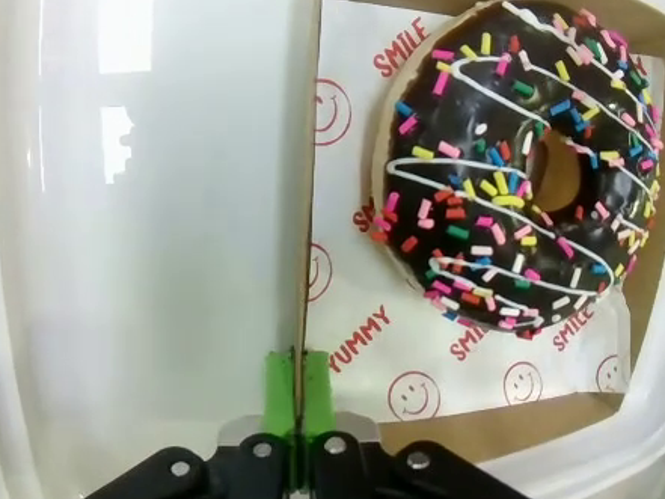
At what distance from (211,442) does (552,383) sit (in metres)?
0.118

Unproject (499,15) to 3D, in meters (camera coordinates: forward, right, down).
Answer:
(0.117, 0.041, -0.054)

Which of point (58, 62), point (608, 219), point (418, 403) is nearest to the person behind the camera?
point (58, 62)

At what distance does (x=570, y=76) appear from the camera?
0.120 m

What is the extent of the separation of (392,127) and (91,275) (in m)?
0.082

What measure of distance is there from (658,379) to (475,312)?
0.161 metres

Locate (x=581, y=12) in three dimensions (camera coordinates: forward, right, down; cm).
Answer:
(12.4, 6.7, -6.1)

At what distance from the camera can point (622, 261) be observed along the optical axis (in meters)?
0.138

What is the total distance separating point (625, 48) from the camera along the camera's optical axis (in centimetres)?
12.7

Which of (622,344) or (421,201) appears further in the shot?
(622,344)

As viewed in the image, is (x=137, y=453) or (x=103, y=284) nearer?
(x=103, y=284)

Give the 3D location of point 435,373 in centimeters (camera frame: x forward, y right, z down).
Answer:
(16.6, 3.3, 3.9)

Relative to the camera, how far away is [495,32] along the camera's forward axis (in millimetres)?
116

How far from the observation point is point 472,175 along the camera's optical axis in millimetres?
120

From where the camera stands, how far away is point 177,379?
0.475 ft

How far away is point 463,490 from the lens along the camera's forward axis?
8.5cm

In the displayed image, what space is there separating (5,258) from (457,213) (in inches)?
4.24

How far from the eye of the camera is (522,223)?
126 mm

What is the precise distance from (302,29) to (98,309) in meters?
0.090

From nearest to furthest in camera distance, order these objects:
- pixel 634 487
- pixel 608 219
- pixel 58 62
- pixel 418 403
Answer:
pixel 58 62 → pixel 608 219 → pixel 418 403 → pixel 634 487

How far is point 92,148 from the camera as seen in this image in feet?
0.392

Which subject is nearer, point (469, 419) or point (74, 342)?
point (74, 342)

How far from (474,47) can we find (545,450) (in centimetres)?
17.3
